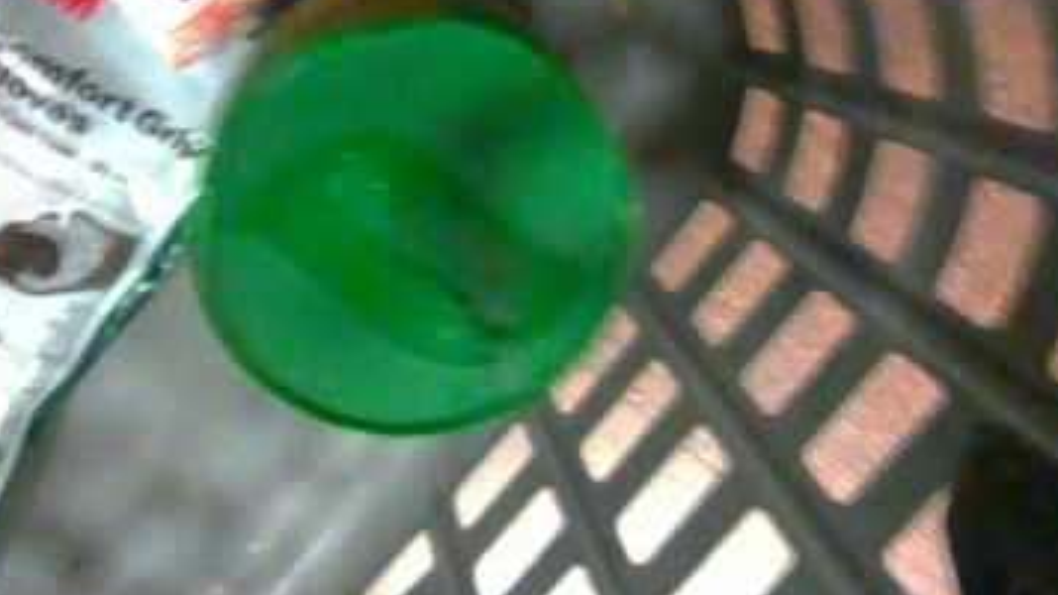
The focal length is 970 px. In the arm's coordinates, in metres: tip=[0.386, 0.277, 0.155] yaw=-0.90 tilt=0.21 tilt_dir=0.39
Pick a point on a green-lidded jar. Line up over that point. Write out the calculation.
Green-lidded jar: pixel (414, 218)
Where the gripper would land: (414, 292)
Error right in the image: about -0.001 m
Error up in the image: about 0.012 m
Image right, in the arm's axes = (cos(yaw), sin(yaw)) = (cos(-0.90), sin(-0.90)) = (0.622, -0.783)
Image up, in the arm's axes = (-sin(yaw), cos(yaw)) = (0.783, 0.622)
Move = error right * image right + error up * image up = -0.001 * (0.622, -0.783) + 0.012 * (0.783, 0.622) = (0.009, 0.008) m
New position = tip + move = (0.386, 0.277) + (0.009, 0.008) = (0.395, 0.285) m
Distance to move = sqrt(0.009^2 + 0.008^2) = 0.012 m
Lined up before moving (within 0.02 m)? 0.012 < 0.02, so yes
